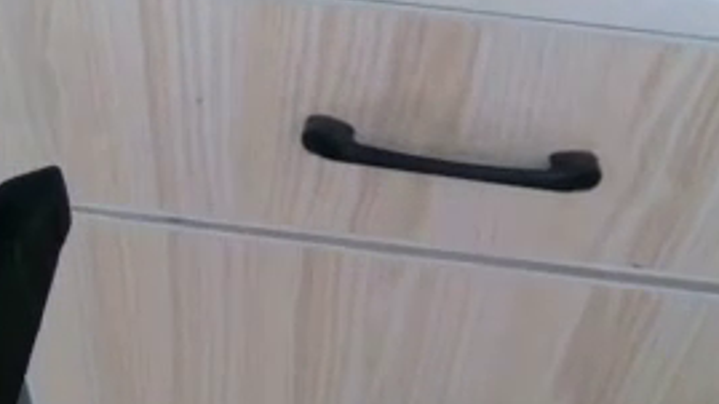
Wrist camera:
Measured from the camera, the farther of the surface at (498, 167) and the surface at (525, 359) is the surface at (525, 359).
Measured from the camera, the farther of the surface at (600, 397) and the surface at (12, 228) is the surface at (600, 397).
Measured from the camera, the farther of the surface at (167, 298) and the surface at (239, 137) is the surface at (167, 298).
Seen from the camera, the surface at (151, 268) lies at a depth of 0.48 m.
